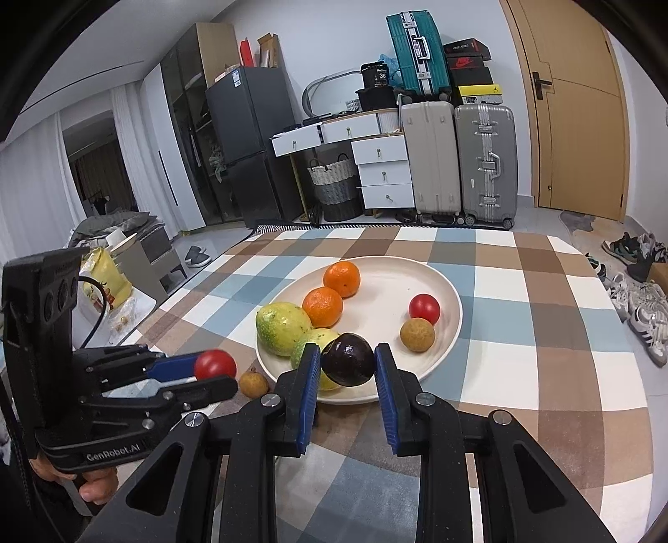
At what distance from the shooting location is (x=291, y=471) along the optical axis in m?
0.143

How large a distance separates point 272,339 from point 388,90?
1.616 meters

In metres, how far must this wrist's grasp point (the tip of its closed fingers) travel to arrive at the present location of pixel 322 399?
0.054

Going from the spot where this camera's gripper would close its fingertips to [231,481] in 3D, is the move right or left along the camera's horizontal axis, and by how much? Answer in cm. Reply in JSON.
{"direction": "left", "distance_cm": 2.9}

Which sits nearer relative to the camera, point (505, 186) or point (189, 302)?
point (189, 302)

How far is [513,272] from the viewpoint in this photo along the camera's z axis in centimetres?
26.8

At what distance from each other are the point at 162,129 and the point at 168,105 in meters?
0.340

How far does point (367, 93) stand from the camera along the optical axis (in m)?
1.210

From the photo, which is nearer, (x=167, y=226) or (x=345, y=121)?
(x=345, y=121)

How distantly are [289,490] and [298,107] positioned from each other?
240.7 cm

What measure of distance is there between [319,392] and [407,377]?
109 millimetres

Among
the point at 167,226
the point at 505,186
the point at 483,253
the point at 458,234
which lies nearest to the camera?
the point at 483,253

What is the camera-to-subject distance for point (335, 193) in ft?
5.571

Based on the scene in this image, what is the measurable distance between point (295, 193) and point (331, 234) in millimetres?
1686

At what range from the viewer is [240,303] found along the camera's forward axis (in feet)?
1.119

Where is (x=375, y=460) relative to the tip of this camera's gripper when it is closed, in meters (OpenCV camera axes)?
(0.018, 0.077, 0.013)

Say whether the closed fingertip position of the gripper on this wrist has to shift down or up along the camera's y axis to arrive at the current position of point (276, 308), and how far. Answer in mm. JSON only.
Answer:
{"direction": "up", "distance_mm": 20}

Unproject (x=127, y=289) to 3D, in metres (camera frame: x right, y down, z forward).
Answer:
(-0.849, -0.001, 0.727)

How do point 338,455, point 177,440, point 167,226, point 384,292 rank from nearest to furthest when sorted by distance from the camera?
1. point 177,440
2. point 338,455
3. point 384,292
4. point 167,226

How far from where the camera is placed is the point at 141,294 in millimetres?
689

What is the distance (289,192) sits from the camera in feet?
6.336

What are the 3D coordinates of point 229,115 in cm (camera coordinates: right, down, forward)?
(-94.0, -140.5, 155.5)

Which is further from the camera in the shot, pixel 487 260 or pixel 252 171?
pixel 252 171

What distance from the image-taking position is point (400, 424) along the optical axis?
0.235 ft

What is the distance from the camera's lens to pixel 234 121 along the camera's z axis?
1.588 metres

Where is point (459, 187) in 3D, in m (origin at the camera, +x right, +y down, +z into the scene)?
(0.660, -0.593, 1.310)
